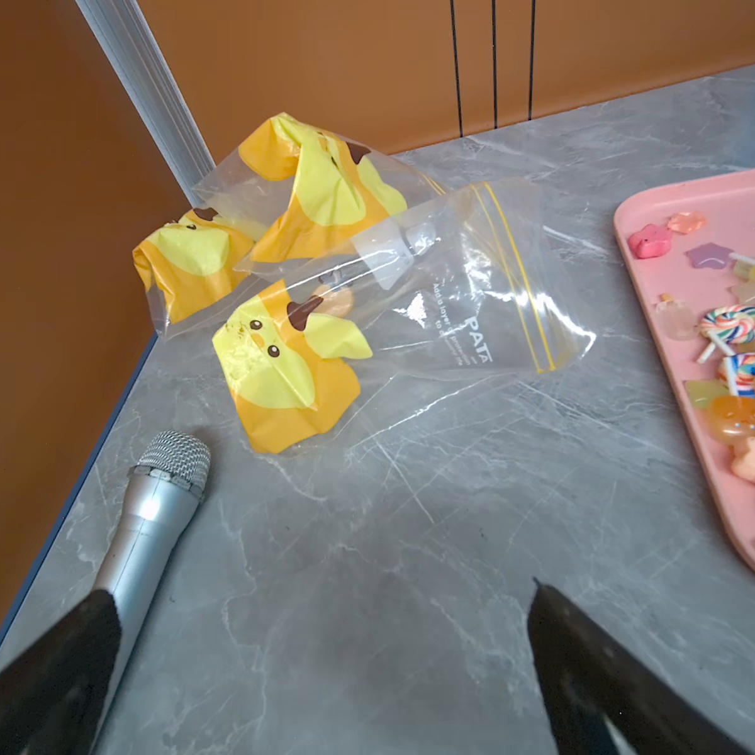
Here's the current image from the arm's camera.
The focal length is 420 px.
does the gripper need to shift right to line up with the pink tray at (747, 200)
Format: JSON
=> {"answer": true}
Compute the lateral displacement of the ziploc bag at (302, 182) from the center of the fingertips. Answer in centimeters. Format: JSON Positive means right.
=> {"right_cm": -1.2}
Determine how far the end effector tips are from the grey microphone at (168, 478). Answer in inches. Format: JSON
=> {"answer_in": 7.1}
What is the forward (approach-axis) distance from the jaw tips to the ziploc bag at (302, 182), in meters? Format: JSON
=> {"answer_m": 0.187}
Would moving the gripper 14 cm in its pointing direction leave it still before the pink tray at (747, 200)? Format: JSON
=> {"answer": true}
